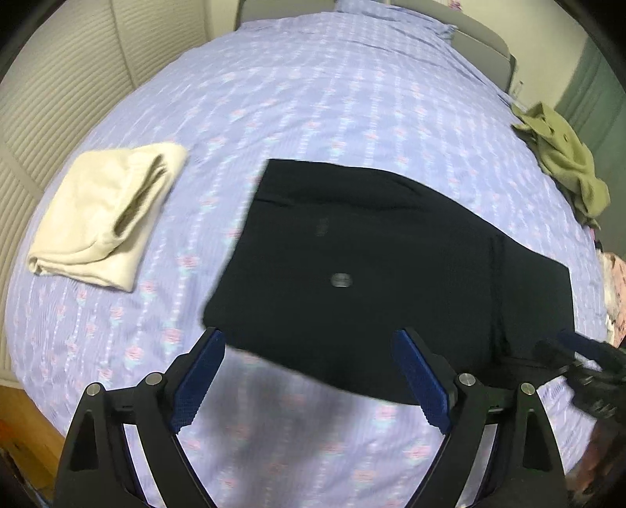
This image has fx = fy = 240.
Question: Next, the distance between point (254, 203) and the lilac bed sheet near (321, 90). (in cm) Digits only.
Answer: 34.8

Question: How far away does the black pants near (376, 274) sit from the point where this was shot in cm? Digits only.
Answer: 24.6

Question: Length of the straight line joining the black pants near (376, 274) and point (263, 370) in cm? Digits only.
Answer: 15.3

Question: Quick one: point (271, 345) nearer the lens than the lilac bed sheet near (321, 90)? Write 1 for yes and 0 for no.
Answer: 1

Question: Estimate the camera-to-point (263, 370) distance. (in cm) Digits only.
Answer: 22.3

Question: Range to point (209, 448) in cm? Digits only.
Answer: 18.5

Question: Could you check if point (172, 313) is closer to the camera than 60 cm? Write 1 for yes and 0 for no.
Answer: 1

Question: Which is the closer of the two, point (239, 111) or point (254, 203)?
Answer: point (254, 203)

